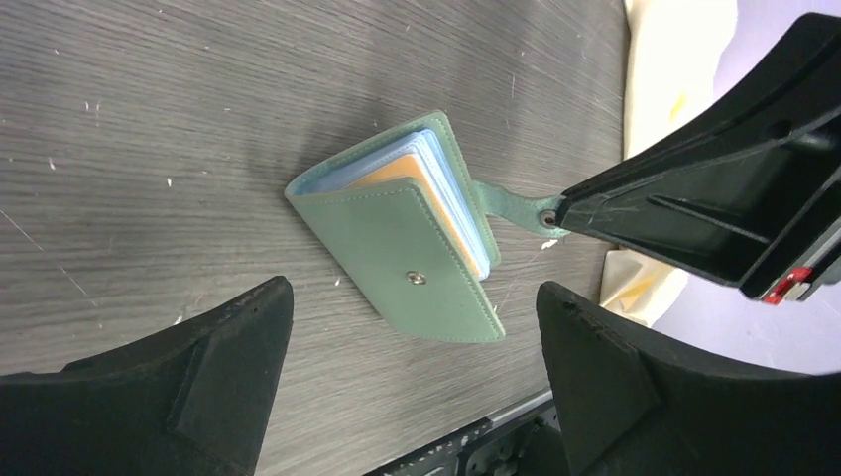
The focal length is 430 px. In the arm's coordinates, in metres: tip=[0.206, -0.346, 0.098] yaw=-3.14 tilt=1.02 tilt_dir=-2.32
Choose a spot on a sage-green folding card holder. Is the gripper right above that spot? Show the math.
Sage-green folding card holder: pixel (375, 222)
Going straight down, the gripper lands at: (285, 255)
Error right in the image: about 0.015 m
Error up in the image: about 0.019 m
Image right, in the arm's axes = (cos(yaw), sin(yaw)) = (cos(-3.14), sin(-3.14)) = (-1.000, -0.002)
Image up, in the arm's axes = (-sin(yaw), cos(yaw)) = (0.002, -1.000)
Move = error right * image right + error up * image up = 0.015 * (-1.000, -0.002) + 0.019 * (0.002, -1.000) = (-0.015, -0.019) m
New position = tip + move = (0.206, -0.346) + (-0.015, -0.019) = (0.191, -0.365) m
Length of the move = sqrt((-0.015)^2 + (-0.019)^2) = 0.024 m
Lined up (within 0.02 m)? 0.024 >= 0.02, so no
